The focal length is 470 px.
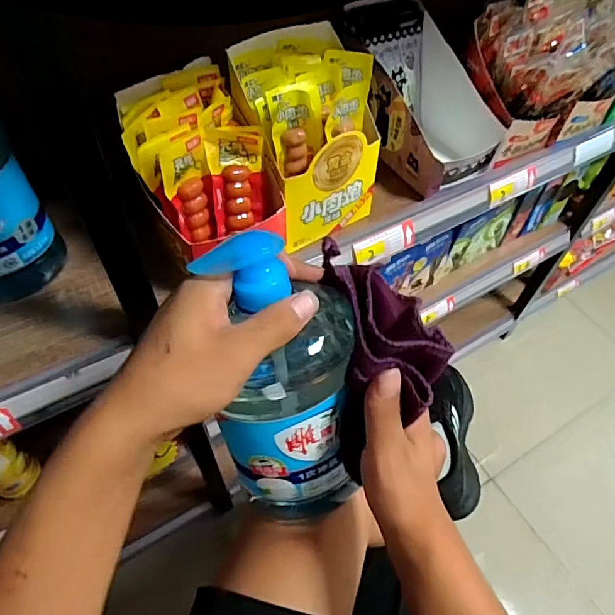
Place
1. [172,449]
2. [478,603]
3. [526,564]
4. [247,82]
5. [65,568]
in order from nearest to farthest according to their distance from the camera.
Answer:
[65,568] → [478,603] → [247,82] → [172,449] → [526,564]

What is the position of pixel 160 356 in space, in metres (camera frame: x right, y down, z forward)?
(-0.079, 0.026, 0.252)

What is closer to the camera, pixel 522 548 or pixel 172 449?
pixel 172 449

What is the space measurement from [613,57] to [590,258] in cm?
92.3

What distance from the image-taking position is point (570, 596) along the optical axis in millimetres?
986

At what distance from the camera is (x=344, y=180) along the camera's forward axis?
524 millimetres

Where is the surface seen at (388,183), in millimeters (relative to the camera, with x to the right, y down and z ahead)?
(112, -172, 654)

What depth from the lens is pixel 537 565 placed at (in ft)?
3.383

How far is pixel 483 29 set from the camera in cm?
61.9

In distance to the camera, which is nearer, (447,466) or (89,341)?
(89,341)

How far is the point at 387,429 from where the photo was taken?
0.295 metres

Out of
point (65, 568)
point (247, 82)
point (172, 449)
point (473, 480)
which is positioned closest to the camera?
point (65, 568)

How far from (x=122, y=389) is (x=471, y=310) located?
119.0 centimetres

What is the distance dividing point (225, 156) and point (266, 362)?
0.781 ft

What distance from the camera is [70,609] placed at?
0.809ft

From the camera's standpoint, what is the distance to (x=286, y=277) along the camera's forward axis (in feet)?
0.974

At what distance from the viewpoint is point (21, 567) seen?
0.228m

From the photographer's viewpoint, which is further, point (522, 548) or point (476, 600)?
point (522, 548)

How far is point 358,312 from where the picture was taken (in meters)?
0.295

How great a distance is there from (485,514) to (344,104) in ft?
3.328

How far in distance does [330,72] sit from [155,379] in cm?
36.9

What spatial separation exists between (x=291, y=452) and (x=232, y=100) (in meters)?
0.363

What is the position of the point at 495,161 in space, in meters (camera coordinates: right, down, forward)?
(0.266, -0.206, 0.665)
